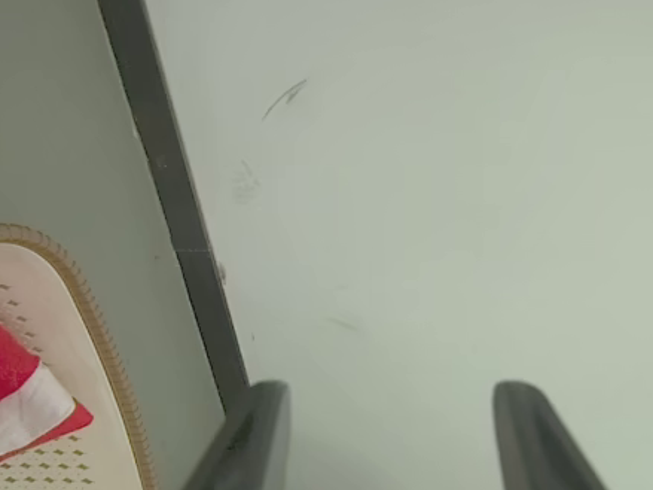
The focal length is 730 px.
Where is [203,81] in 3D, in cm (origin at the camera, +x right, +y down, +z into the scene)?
(-12.1, -16.3, 76.7)

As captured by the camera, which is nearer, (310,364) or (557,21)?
(557,21)

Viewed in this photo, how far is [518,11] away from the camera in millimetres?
636

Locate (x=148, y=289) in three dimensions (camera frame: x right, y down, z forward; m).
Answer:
(-0.190, 0.049, 0.817)

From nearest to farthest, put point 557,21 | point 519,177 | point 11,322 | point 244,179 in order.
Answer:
point 11,322 → point 557,21 → point 519,177 → point 244,179

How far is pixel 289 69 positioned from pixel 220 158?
0.129 m

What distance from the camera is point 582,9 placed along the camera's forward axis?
61.7cm

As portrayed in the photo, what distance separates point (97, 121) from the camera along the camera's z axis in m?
0.755

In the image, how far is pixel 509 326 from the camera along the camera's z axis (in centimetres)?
76.7

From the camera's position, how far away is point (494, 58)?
65.9 cm

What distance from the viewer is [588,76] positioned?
63.8cm

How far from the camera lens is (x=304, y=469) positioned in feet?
3.165

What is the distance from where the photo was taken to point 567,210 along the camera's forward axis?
692 mm

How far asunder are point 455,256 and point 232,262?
0.259 metres

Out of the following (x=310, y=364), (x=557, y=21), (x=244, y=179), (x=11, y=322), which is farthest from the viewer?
(x=310, y=364)

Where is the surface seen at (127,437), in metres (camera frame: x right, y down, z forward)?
(-0.137, 0.134, 0.520)

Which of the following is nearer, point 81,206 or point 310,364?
point 81,206

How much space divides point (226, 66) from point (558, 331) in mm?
429

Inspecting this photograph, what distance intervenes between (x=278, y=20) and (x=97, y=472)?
429 mm

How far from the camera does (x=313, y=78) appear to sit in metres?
0.726

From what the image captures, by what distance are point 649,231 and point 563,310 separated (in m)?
0.120

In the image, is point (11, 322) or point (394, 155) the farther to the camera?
point (394, 155)

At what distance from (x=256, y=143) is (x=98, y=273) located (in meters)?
0.202
